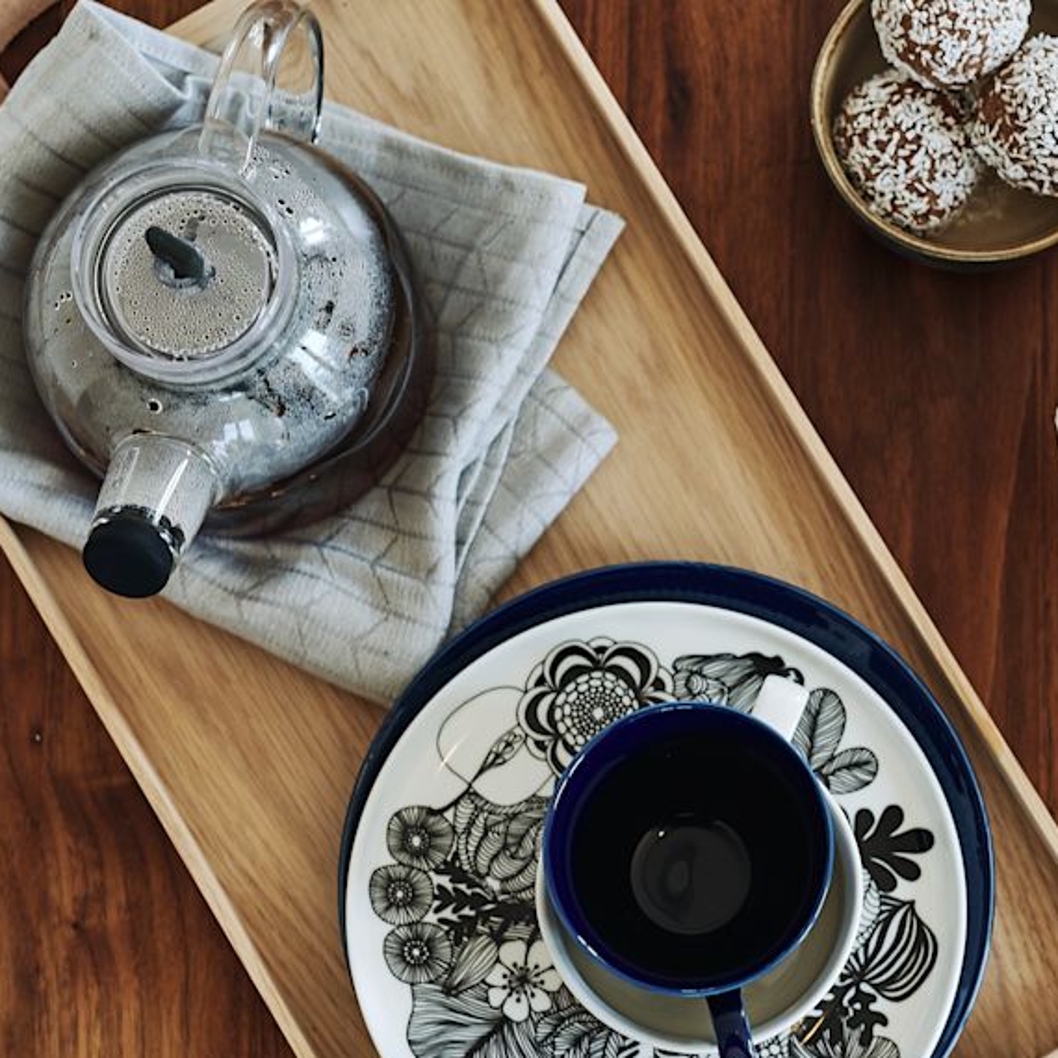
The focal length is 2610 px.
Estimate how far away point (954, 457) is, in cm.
87.9
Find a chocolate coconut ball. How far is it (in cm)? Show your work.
Location: (904, 153)
Edge pixels: (862, 84), (947, 221)
Size in the image = √((947 - 862)² + (221 - 84)²) = 161 px
Actual size ≈ 5.2 cm
Distance = focal length × actual size / size in the image = 2610 × 5.2 / 161 = 84.3 cm
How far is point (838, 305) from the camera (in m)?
0.881
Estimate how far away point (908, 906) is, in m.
0.783
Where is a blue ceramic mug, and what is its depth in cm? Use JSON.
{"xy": [693, 854], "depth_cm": 75.9}
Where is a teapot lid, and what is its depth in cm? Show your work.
Location: (182, 273)
Edge pixels: (125, 180), (240, 364)
Size in the image = √((240 - 125)² + (364 - 180)²) = 217 px
Actual size ≈ 5.9 cm
Distance = focal length × actual size / size in the image = 2610 × 5.9 / 217 = 71.0 cm
